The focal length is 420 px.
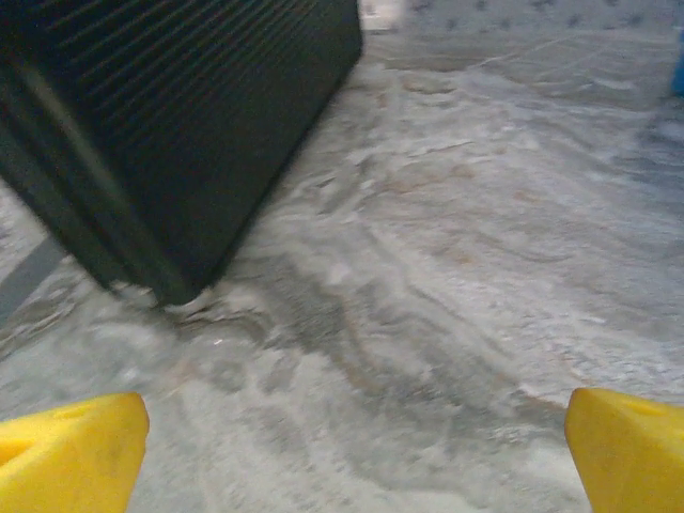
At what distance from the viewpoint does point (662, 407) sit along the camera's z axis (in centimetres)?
7.8

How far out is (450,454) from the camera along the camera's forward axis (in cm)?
15.9

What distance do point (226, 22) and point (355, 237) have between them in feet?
0.414

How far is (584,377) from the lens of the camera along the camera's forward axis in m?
0.172

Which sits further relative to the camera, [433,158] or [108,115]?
[433,158]

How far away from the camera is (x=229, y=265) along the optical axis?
226 millimetres

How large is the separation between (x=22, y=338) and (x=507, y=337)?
9.95 inches

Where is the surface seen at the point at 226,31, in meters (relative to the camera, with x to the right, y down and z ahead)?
(-0.057, -0.106, 0.196)

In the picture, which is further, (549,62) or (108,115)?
(549,62)

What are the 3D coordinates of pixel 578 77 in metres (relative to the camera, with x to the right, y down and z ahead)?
(0.183, -0.142, 0.328)

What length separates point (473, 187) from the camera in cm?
25.9

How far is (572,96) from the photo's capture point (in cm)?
31.2

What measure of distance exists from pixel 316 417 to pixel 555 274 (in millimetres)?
134

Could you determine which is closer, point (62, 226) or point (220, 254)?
point (62, 226)

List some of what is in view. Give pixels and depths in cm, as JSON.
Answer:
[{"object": "black hard case", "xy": [160, 128], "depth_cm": 17.0}]

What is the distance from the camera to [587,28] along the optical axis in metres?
0.392

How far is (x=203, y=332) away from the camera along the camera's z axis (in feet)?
0.700
